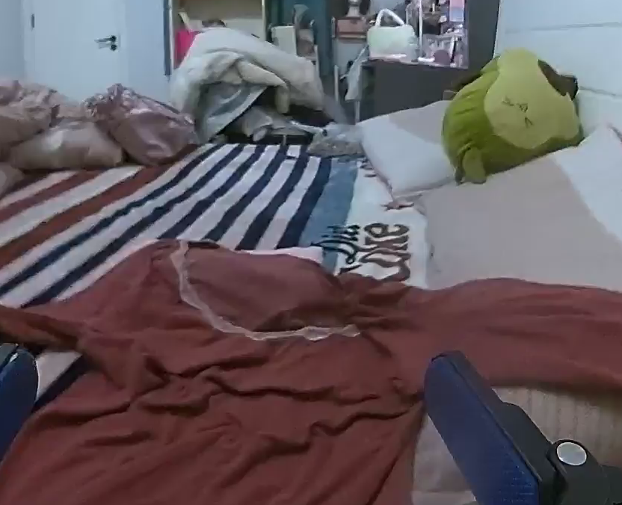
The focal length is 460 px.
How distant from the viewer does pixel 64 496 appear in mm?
253

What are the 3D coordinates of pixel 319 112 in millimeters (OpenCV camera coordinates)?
(53, -661, 2119)

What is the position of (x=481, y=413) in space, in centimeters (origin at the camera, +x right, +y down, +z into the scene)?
(4.0, 3.7, 9.6)

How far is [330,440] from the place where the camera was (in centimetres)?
33.9

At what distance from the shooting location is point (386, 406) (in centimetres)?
36.5

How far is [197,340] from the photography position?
449mm

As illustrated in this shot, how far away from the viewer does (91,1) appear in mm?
2831

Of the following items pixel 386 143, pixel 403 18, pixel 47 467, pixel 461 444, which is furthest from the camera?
pixel 403 18

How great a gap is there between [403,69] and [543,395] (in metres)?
1.429

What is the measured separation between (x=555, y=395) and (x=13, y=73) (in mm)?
3910

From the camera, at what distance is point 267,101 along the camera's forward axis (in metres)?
2.004

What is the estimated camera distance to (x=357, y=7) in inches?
111.79

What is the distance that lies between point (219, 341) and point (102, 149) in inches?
34.58

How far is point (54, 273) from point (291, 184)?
0.586m

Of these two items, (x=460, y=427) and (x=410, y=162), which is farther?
(x=410, y=162)

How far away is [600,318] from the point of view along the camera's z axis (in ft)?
1.025

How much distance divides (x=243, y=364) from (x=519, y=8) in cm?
133.4

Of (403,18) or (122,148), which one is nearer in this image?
(122,148)

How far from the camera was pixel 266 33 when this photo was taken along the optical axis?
275.9cm

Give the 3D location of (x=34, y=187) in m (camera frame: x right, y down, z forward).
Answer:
(-0.668, -0.154, 0.966)

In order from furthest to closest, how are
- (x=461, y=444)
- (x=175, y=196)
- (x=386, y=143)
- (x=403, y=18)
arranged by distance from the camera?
(x=403, y=18) > (x=386, y=143) > (x=175, y=196) > (x=461, y=444)

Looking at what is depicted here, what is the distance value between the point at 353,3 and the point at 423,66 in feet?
5.594

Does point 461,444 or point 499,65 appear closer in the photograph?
point 461,444
